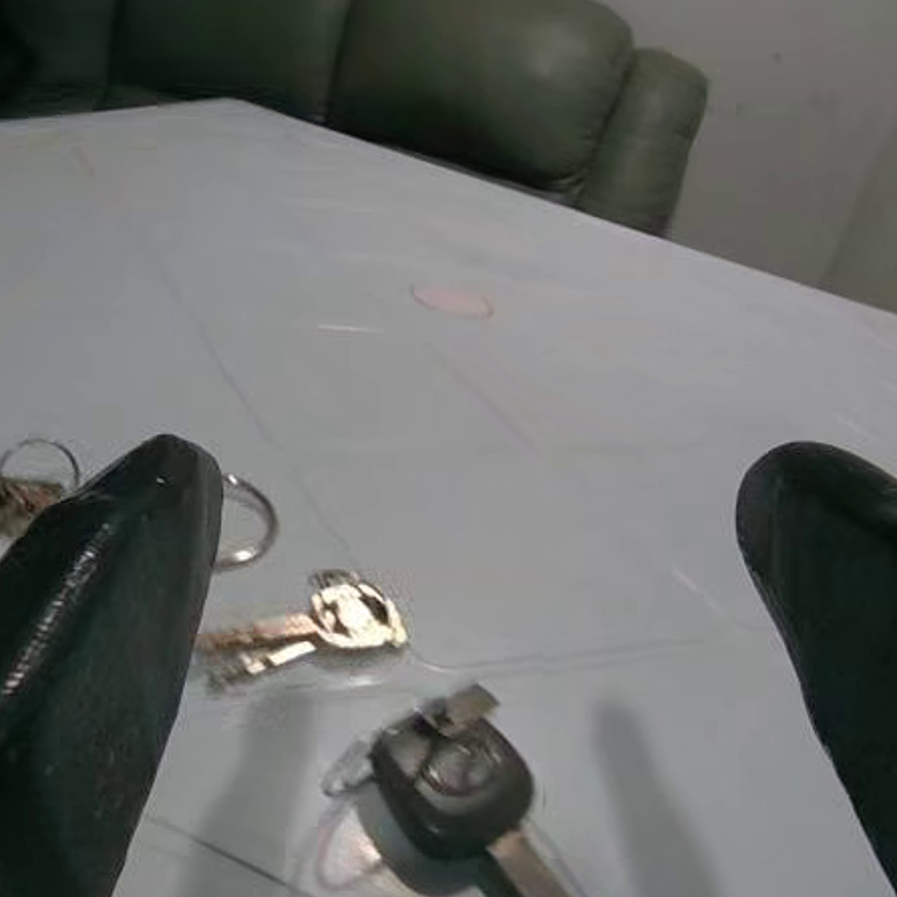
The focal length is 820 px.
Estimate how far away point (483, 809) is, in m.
0.171
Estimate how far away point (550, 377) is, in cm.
40.5
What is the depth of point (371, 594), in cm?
22.6
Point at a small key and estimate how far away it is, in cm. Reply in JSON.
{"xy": [457, 791], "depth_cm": 17.3}
